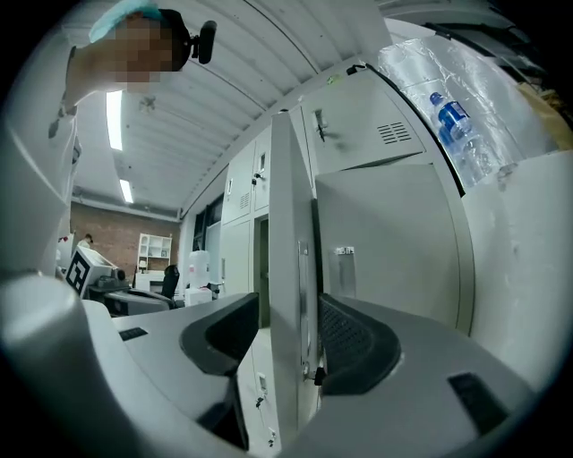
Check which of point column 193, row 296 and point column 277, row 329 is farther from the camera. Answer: Point column 193, row 296 is more distant.
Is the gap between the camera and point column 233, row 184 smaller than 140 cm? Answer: yes
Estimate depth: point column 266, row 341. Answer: It's about 37.6 cm away.
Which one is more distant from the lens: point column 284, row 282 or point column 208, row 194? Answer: I think point column 208, row 194.
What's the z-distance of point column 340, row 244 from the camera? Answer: Close to 21.2 cm.
